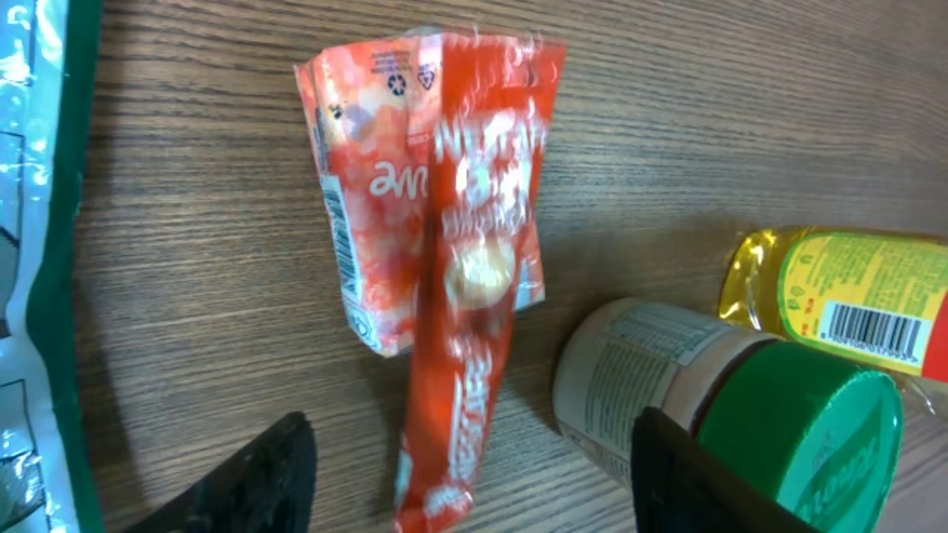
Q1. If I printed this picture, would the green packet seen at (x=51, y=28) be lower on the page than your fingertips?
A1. no

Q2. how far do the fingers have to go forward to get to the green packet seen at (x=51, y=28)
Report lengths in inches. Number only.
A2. 1.1

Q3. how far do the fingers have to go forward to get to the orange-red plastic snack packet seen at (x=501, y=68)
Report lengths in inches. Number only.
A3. 1.5

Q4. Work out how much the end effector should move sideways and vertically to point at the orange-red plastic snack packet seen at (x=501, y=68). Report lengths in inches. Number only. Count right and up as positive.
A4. [+0.3, +2.6]

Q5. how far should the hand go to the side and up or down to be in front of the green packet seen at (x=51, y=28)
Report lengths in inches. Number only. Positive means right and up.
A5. [-3.0, +2.9]

